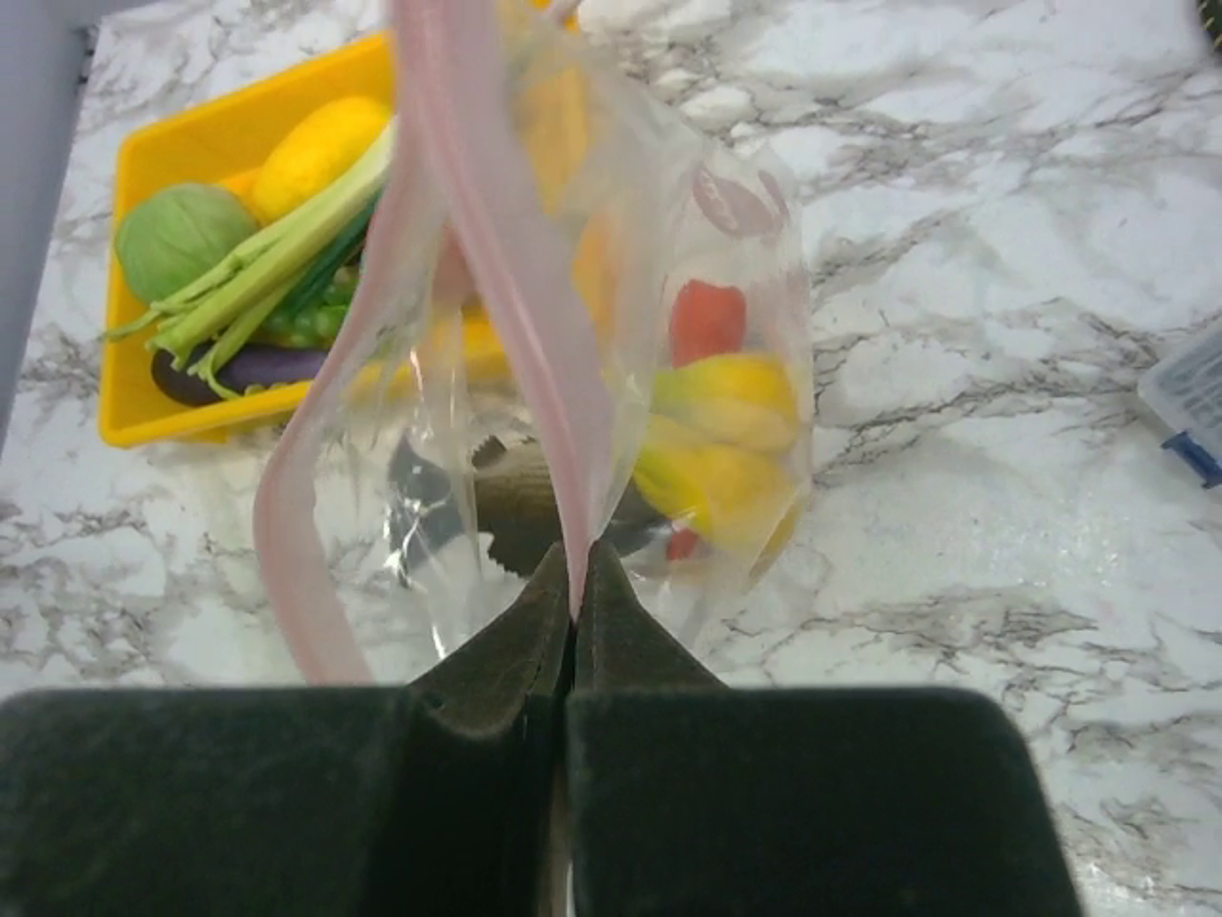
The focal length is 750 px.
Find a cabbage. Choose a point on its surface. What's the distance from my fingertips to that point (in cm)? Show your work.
Where the fingertips would meet: pixel (585, 562), depth ≈ 14.9 cm
Cabbage: pixel (176, 237), depth ≈ 49.2 cm
Forward = object depth - fingertip depth = 49.2 - 14.9 = 34.3 cm
Right of the fingertips ≈ -28.5 cm
Down from the fingertips ≈ -16.9 cm
Distance = sqrt(forward^2 + right^2 + down^2) = sqrt(34.3^2 + (-28.5)^2 + (-16.9)^2) = 47.7 cm
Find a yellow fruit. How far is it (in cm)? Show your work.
Pixel: (337, 132)
Opposite edges: (253, 204), (376, 101)
Size in the image = sqrt((376 - 253)^2 + (204 - 101)^2) = 160 px
Physical size ≈ 11.4 cm
Distance from the camera = focal length * physical size / size in the image = 750 * 11.4 / 160 = 53.4 cm
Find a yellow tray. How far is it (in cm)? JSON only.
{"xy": [218, 142], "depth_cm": 56.1}
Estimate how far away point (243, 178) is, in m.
0.591
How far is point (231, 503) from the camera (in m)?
0.540
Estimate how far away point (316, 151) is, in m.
0.504
